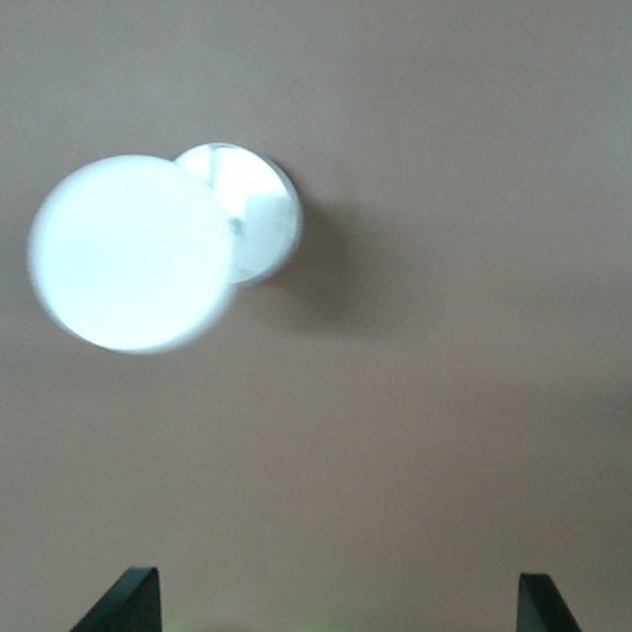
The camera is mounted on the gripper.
Find the true width of the white round disc seen at [130, 261]. (Unit: meters) Digits only. 0.117
Depth reading at the white round disc seen at [130, 261]? (Unit: meters) Digits only. 0.348
